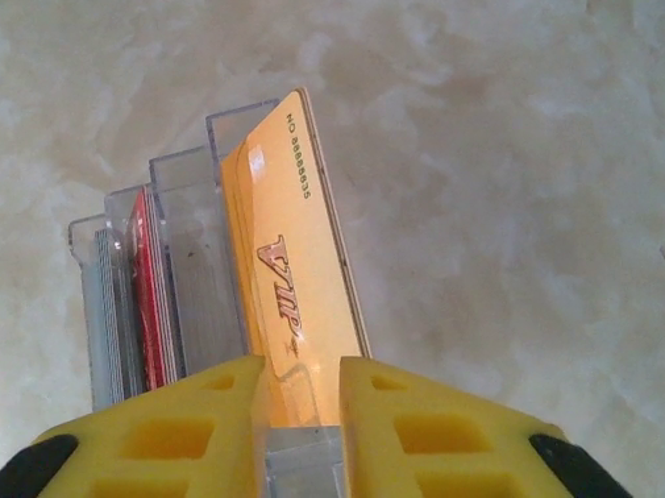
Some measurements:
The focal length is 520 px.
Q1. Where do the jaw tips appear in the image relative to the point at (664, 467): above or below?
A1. Above.

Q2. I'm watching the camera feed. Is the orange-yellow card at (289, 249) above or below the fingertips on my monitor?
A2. Above.

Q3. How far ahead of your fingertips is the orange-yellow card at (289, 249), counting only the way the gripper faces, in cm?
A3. About 5.2cm.

